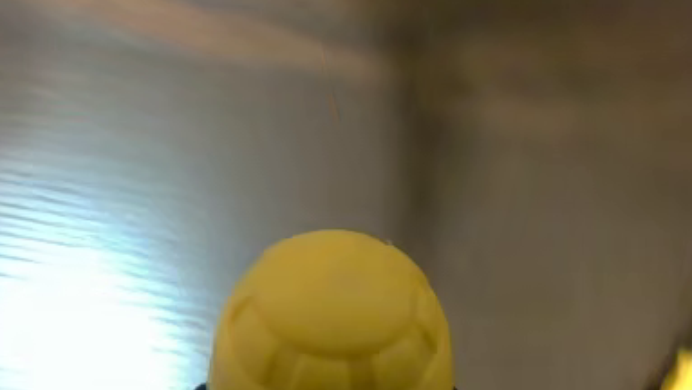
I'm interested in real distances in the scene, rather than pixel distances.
Question: How far off is pixel column 94, row 18 from pixel column 44, row 15?
Answer: 0.016 meters.

Question: What depth does the camera see pixel column 44, row 15 at?
A: 0.052 meters
B: 0.097 meters
C: 0.181 meters
D: 0.028 meters
Answer: C

Question: Okay, pixel column 270, row 204 versus pixel column 369, row 269: which one's closer to the camera?
A: pixel column 270, row 204
B: pixel column 369, row 269
Answer: B

Question: need distance pixel column 369, row 269 to pixel column 400, row 40
A: 0.031 meters
B: 0.141 meters
C: 0.066 meters
D: 0.014 meters
Answer: B

Question: How far back from the lens is pixel column 635, row 33?
A: 0.111 meters
B: 0.209 meters
Answer: B

Question: depth of pixel column 564, row 260
A: 0.519 meters
B: 0.225 meters
C: 0.342 meters
Answer: B

Question: How far does pixel column 94, row 18 lie from the point of view of this shot?
A: 0.184 meters
B: 0.128 meters
Answer: A

Question: Find the distance between pixel column 400, row 40 and the camera.
A: 0.093 meters
B: 0.199 meters
C: 0.422 meters
Answer: B

